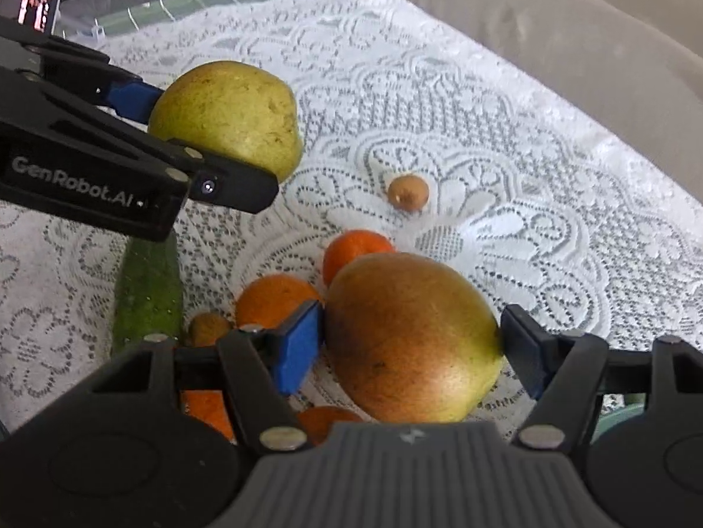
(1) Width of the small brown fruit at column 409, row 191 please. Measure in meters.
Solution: 0.030 meters.
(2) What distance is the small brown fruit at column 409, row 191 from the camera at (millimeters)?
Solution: 299 millimeters.
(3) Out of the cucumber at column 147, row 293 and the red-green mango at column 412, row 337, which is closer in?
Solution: The red-green mango.
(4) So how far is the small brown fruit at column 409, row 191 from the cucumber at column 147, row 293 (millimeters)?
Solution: 178 millimeters.
